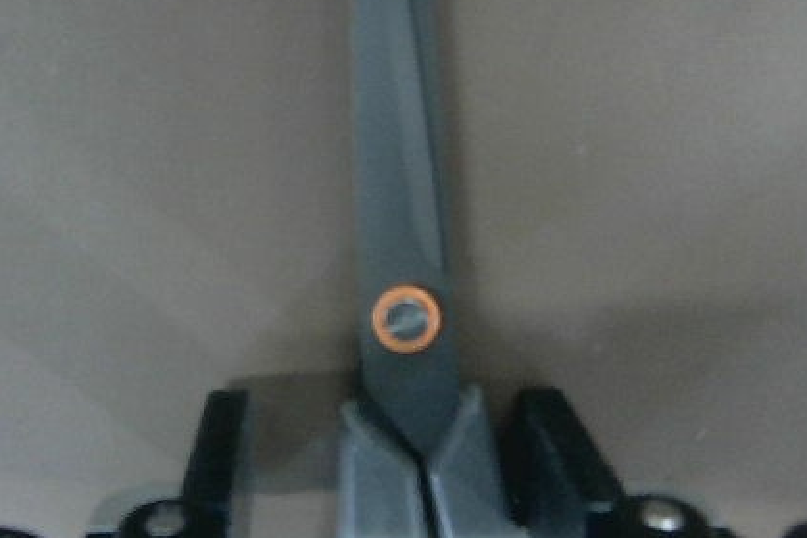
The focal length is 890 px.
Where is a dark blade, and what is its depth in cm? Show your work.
Location: (402, 216)
Edge pixels: (357, 116), (437, 110)
Size in pixels = sqrt((437 - 357)^2 + (116 - 110)^2) = 80 px
Physical size: about 1.2 cm
Depth = focal length * physical size / size in pixels = 890 * 1.2 / 80 = 13.3 cm
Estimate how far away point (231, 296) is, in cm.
14.6
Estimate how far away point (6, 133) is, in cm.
14.4
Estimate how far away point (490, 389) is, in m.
0.146
